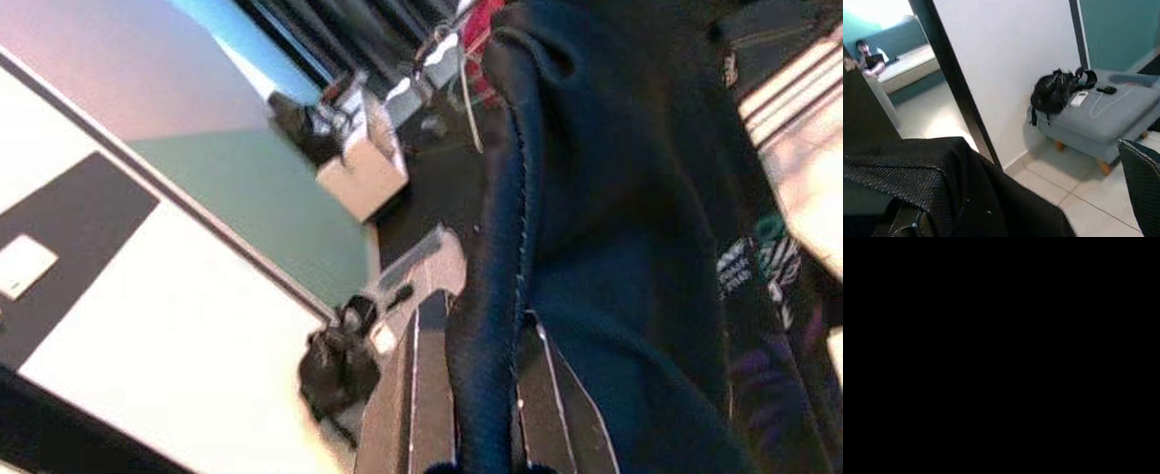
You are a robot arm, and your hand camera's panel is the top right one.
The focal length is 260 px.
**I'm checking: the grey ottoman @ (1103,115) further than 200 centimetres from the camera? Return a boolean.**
False

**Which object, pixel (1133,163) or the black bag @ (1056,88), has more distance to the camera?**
The black bag @ (1056,88)

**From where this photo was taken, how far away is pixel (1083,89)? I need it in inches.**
~46.8 inches

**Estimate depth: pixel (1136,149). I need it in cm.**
~9.3 centimetres

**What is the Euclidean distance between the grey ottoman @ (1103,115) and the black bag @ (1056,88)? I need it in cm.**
~24.1 centimetres

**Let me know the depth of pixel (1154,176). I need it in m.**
~0.079 metres

